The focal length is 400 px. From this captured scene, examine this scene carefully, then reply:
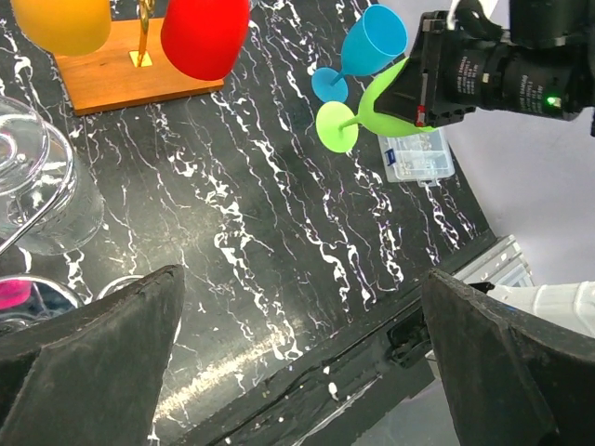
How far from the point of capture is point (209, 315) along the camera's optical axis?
1.821 ft

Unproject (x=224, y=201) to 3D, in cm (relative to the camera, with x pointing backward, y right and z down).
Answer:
(-60.0, -10.8, -3.2)

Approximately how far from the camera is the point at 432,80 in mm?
359

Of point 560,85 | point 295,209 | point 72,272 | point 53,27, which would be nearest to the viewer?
point 560,85

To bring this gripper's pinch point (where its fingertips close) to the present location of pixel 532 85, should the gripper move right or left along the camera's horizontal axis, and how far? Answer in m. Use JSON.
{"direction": "right", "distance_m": 0.175}

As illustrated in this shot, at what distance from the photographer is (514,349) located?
0.270 feet

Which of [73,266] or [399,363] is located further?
[399,363]

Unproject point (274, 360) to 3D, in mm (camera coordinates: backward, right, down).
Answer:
(-579, -32, 198)

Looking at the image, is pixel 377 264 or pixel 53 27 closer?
pixel 53 27

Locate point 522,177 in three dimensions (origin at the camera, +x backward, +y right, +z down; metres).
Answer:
(-0.766, 0.437, -0.088)

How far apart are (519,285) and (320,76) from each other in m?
0.59

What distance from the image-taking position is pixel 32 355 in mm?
70

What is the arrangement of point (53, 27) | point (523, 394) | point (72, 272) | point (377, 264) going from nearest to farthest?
point (523, 394)
point (53, 27)
point (72, 272)
point (377, 264)

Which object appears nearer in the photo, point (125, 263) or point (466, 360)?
point (466, 360)

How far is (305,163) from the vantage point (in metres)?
0.67

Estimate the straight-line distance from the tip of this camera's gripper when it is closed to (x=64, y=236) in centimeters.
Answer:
19.0

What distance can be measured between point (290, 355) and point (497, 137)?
570mm

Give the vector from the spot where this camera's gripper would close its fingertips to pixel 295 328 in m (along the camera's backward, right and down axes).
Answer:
(-0.453, -0.005, 0.139)

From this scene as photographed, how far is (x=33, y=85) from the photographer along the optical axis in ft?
1.73

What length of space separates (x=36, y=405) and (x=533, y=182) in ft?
2.78

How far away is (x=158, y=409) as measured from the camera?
1.652 feet

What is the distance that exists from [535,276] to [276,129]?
2.052 feet

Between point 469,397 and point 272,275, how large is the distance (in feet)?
1.67

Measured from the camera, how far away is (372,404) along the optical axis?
2.049ft

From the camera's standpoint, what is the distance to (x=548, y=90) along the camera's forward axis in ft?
0.94

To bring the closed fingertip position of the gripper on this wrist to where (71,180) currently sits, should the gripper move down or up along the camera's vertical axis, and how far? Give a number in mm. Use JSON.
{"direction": "up", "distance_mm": 42}

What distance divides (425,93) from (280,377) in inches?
16.83
